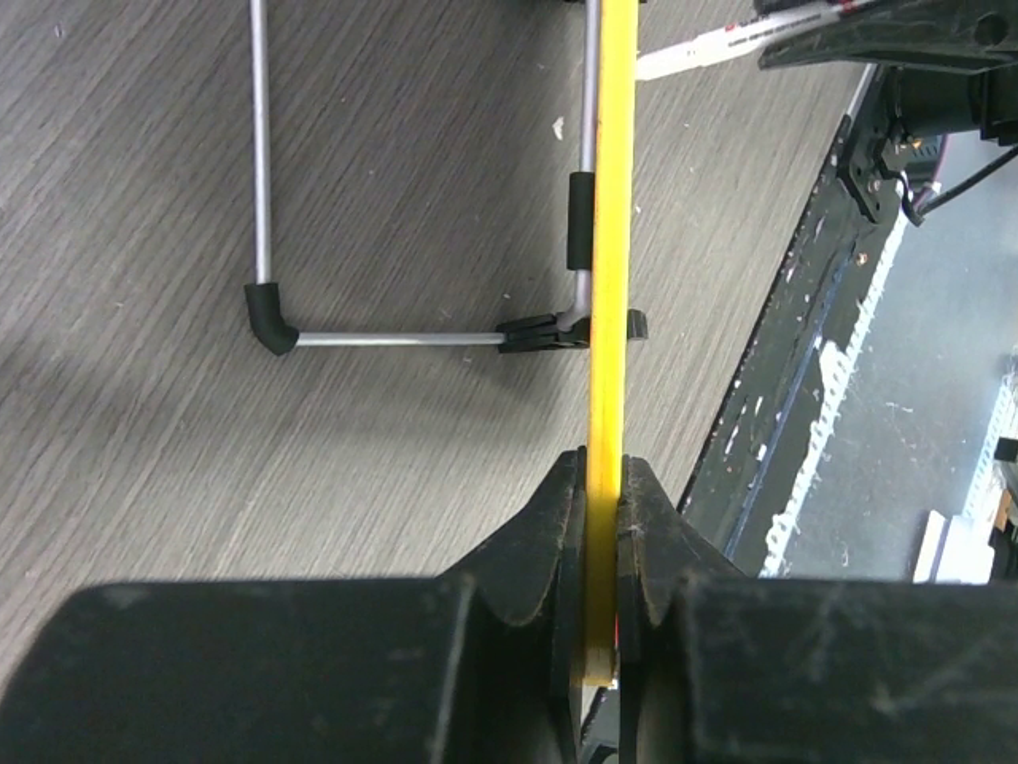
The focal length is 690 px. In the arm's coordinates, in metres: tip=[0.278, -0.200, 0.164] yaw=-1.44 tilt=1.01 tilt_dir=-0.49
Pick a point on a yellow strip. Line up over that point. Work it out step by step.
Yellow strip: at (602, 481)
Going straight down, the gripper lands at: (330, 399)
Offset right in the image ~ -0.021 m, after correcting for the viewing angle (in raw pixels, the point is right of the landing spot)
Offset up in the image ~ 0.006 m, after correcting for the viewing angle (in raw pixels, the point is below the landing spot)
Image right, in the arm's axes = (cos(yaw), sin(yaw)) = (cos(-1.44), sin(-1.44)) = (0.130, -0.991)
Image up, in the arm's axes = (-sin(yaw), cos(yaw)) = (0.991, 0.130)
Move = offset right * image right + offset up * image up = -0.021 * (0.130, -0.991) + 0.006 * (0.991, 0.130) = (0.003, 0.022) m
New position = tip + move = (0.278, -0.200) + (0.003, 0.022) = (0.281, -0.178) m
Length of the move = sqrt(0.003**2 + 0.022**2) = 0.022 m
Lined up before the move (within 0.02 m)? 0.022 >= 0.02, so no
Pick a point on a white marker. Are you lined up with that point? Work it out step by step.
White marker: at (742, 38)
Going straight down, the gripper lands at: (330, 399)
Offset right in the image ~ 0.095 m
Offset up in the image ~ 0.122 m
Image right, in the arm's axes = (cos(yaw), sin(yaw)) = (cos(-1.44), sin(-1.44)) = (0.130, -0.991)
Image up, in the arm's axes = (-sin(yaw), cos(yaw)) = (0.991, 0.130)
Move = offset right * image right + offset up * image up = 0.095 * (0.130, -0.991) + 0.122 * (0.991, 0.130) = (0.133, -0.078) m
New position = tip + move = (0.278, -0.200) + (0.133, -0.078) = (0.411, -0.278) m
Length of the move = sqrt(0.133**2 + (-0.078)**2) = 0.154 m
Lined up (within 0.02 m)? 0.154 >= 0.02, so no
